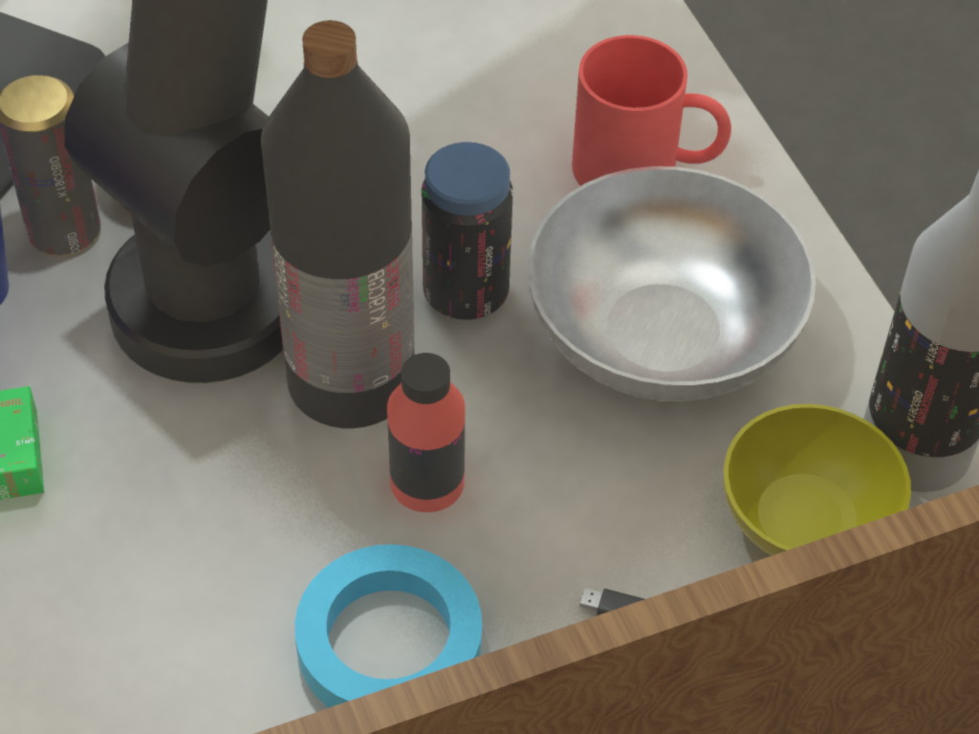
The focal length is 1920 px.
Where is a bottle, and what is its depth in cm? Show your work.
Pixel: (426, 436)
Opposite edges: (388, 432), (465, 432)
Span in the image = 465 - 388 = 77 px
True span ~ 4.8 cm
Depth = focal length * true span / span in the image = 1920 * 4.8 / 77 = 119.7 cm
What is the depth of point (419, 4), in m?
1.55
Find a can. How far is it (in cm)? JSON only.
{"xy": [47, 166], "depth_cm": 130.3}
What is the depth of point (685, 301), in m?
1.36
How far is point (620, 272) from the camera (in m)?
1.37
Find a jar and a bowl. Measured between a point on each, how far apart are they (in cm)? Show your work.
Jar: pixel (467, 230), depth ~ 126.9 cm
Bowl: pixel (670, 282), depth ~ 136.9 cm
Gap in the image plane ~ 14.7 cm
Depth gap = 136.9 - 126.9 = 10.0 cm
Total distance = sqrt(gap in the image plane**2 + depth gap**2) = sqrt(14.7**2 + 10.0**2) = 17.8 cm
